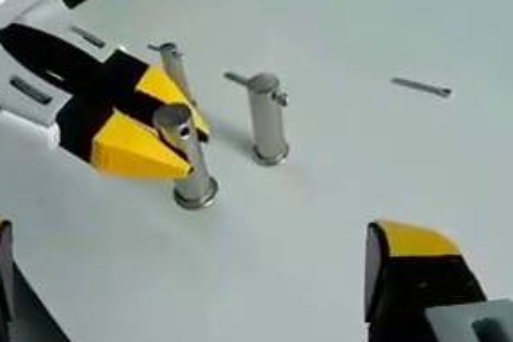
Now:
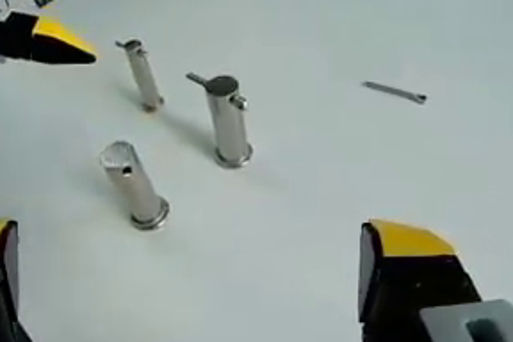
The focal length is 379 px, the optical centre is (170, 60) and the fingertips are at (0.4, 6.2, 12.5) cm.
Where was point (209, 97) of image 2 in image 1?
[249, 94]
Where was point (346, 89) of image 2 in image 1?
[372, 86]
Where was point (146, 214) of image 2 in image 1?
[195, 192]
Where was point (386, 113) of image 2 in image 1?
[412, 108]
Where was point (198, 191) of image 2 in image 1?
[239, 185]
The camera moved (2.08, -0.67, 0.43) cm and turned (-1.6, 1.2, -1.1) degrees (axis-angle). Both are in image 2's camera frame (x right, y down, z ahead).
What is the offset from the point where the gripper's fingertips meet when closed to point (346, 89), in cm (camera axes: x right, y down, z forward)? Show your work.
Same point in image 1: (372, 86)
Lens distortion: too large to triangulate
Estimated depth ≈ 27.7 cm
Right of the camera ≈ 13.9 cm
Down from the camera ≈ 2.4 cm
From the fingertips = (right, down, depth) − fingertips = (13.9, 2.4, 27.7) − (0.4, 6.2, 12.5) = (13.5, -3.8, 15.2) cm
If I closed now, would that point be between the fingertips? no
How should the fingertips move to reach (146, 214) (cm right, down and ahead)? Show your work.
Same point in image 1: (195, 192)
Lens distortion: small
With the camera's turn undone = (195, 192) rotated by (1.6, -1.2, 1.1) degrees = (184, 180)
Parallax in x = 184 − 146 = 38 px
Pixels from centre = 184 − 170 = 14 px
Depth = (focal length × move right − pixels from centre × move ahead) / parallax = (379 × 2.08 − 14 × 0.43) / 38 = (788.32 − 6.02) / 38 = 782.3 / 38 = 20.6 cm
Right of the camera ≈ -1.4 cm
Down from the camera ≈ 8.9 cm
From the fingertips = (right, down, depth) − fingertips = (-1.4, 8.9, 20.6) − (0.4, 6.2, 12.5) = (-1.8, 2.7, 8.1) cm
If I closed now, would that point be between the fingertips? no
